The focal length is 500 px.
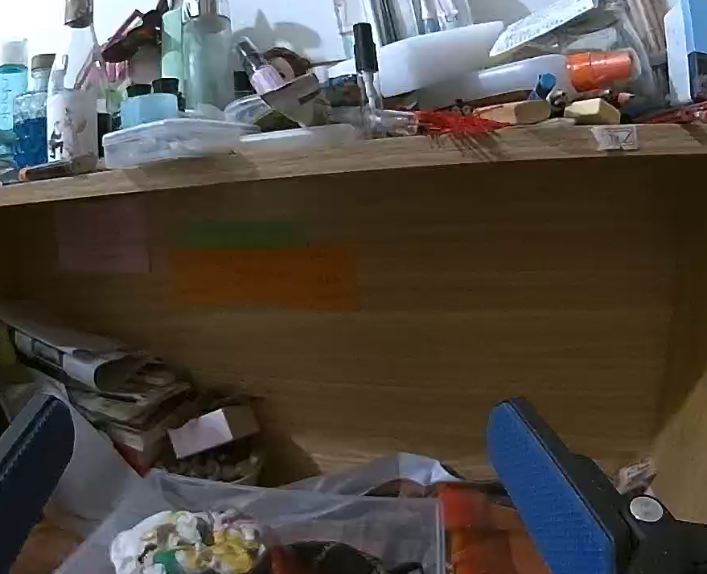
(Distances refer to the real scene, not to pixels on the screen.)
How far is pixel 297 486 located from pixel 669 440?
364mm

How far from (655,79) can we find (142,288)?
21.72 inches

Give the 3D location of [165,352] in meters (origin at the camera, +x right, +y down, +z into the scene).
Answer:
(-0.218, 0.079, 0.548)

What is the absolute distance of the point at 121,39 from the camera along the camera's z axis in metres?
0.400

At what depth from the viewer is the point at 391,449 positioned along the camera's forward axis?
0.510 m

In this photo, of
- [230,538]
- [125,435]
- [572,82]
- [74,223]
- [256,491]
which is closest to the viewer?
[572,82]

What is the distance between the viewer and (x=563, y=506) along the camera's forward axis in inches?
3.18

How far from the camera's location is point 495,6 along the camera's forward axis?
408 millimetres

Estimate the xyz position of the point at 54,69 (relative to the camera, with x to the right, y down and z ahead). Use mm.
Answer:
(-233, -174, 315)

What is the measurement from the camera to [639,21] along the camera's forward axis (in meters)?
0.305

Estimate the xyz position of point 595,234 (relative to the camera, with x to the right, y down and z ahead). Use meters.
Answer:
(0.224, -0.045, 0.417)

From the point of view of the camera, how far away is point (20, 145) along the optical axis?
336 millimetres

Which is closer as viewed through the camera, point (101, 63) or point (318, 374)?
point (101, 63)

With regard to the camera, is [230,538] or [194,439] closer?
[230,538]

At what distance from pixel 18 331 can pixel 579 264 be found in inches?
21.91

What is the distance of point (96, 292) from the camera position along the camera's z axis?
1.817 feet

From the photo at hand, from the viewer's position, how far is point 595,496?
0.250 feet

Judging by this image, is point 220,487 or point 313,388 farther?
point 313,388

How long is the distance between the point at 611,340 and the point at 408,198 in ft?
0.790

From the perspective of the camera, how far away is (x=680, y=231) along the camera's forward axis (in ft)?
1.261

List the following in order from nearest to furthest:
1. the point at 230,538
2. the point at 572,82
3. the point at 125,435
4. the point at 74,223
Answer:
the point at 572,82 < the point at 230,538 < the point at 125,435 < the point at 74,223

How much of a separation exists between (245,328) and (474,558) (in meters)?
0.329

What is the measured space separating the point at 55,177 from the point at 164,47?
0.607 ft
